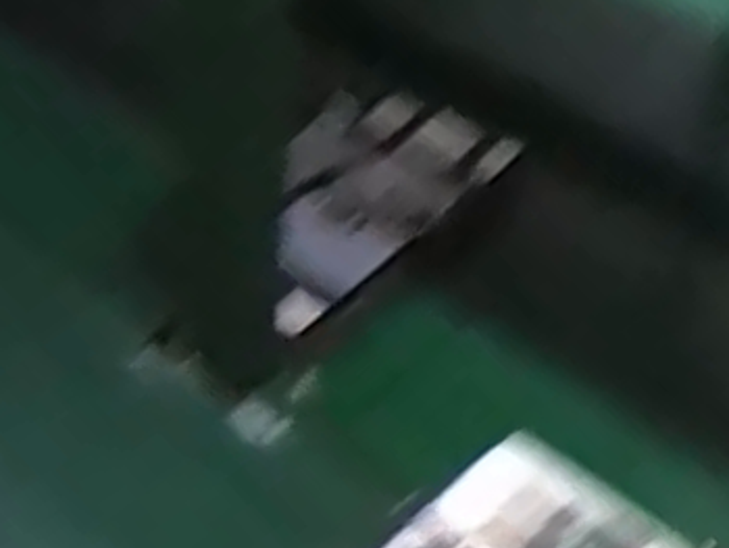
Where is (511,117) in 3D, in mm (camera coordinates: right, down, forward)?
(104, -109, 971)

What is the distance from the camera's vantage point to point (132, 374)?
0.82 meters

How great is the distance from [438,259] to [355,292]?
15.1 centimetres

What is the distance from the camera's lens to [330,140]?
0.94m

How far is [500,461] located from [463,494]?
0.084ft

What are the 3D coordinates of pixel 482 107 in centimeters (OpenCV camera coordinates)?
(8.3, -11.7, 97.2)

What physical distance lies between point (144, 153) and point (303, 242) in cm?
51.0

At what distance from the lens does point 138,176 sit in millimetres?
1338

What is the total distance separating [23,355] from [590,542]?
381 millimetres

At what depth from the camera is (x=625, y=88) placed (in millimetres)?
1353

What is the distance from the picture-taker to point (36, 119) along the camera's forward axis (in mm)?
1285

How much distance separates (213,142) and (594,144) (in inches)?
18.09

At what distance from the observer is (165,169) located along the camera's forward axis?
4.383 feet

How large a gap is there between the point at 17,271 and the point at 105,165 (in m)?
0.52

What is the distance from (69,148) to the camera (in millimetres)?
1309

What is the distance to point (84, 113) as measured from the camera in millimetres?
1293

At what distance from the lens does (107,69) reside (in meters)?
1.27

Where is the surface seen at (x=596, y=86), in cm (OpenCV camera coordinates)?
(22.8, -18.2, 135.7)
